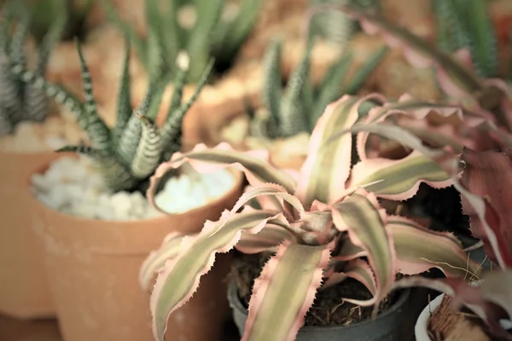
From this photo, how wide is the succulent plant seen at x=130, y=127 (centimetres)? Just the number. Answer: 7
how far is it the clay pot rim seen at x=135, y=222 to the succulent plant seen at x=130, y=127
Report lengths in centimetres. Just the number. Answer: 4
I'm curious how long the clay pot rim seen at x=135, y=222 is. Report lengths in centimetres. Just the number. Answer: 9
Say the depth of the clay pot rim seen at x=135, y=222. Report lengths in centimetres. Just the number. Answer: 39
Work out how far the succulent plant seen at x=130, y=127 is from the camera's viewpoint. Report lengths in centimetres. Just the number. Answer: 41
